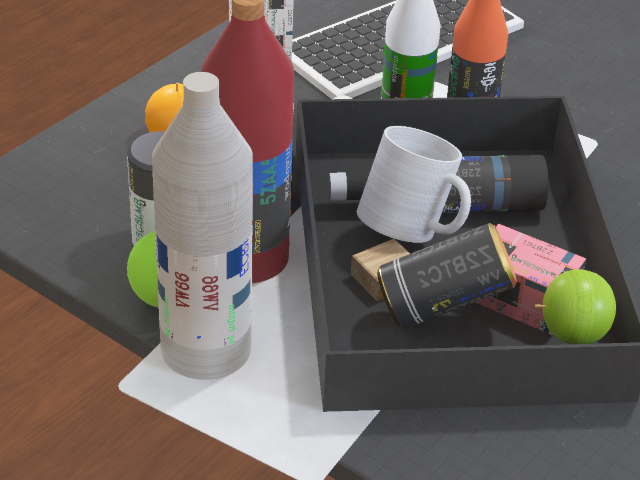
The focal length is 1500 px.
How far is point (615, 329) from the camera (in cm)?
148.4
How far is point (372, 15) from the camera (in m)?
1.912
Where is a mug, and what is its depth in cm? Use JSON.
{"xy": [412, 186], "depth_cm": 150.3}
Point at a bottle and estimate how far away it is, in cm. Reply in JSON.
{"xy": [203, 236], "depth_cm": 131.6}
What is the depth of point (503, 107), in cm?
168.3
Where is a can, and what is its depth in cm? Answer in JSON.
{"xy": [446, 276], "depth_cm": 142.3}
